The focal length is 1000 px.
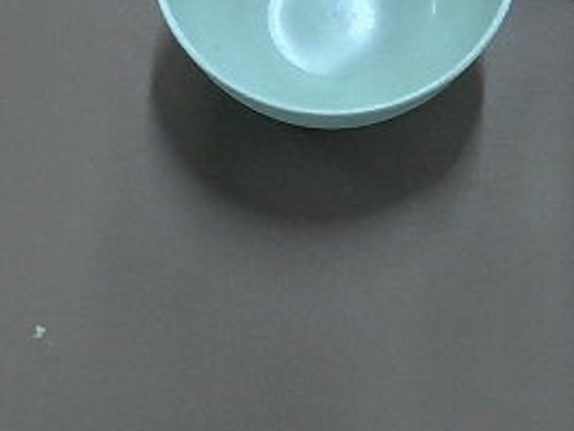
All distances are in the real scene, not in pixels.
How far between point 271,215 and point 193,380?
0.07m

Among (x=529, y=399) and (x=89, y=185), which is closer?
(x=529, y=399)

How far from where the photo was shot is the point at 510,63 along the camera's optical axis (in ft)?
1.36

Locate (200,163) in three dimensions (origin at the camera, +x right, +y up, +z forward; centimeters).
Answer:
(-3.5, 2.1, 40.8)

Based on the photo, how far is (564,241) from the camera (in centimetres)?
39.4

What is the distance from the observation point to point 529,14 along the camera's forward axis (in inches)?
16.61

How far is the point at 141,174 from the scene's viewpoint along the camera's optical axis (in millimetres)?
408

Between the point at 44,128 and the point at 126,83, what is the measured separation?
1.52 inches

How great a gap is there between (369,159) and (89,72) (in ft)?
0.40

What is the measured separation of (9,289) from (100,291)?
0.04m

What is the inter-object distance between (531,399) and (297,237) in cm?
11.0

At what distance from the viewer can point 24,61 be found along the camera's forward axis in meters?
0.42

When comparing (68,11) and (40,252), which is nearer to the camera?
(40,252)

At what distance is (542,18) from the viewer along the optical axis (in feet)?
1.38

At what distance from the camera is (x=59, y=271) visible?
39.8 cm

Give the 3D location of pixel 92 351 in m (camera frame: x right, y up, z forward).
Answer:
(-0.076, -0.053, 0.388)

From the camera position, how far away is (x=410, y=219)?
399mm

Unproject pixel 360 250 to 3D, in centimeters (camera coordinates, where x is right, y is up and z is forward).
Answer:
(2.9, -1.4, 39.6)

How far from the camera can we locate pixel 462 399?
0.38 meters

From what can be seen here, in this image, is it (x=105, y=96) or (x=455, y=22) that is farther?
(x=105, y=96)

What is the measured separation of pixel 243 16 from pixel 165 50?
0.123 ft
